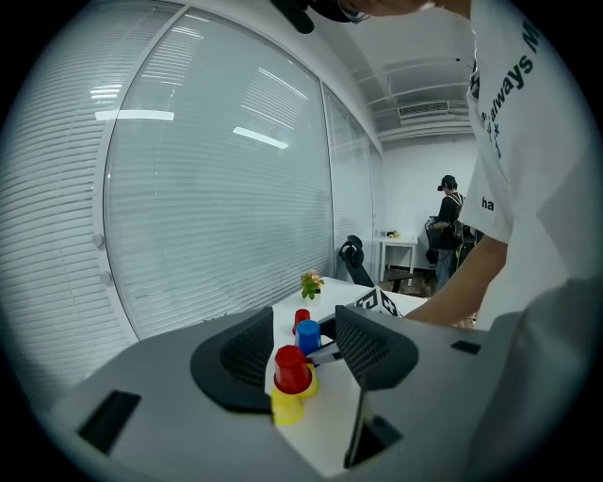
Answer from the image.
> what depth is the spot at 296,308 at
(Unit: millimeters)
594 millimeters
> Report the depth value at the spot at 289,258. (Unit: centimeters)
68.9 centimeters
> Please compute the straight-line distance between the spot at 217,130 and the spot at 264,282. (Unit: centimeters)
62.3 centimeters
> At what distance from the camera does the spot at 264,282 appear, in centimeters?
58.6 centimeters
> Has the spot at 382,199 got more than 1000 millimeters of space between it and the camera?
Yes
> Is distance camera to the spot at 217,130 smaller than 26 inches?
Yes
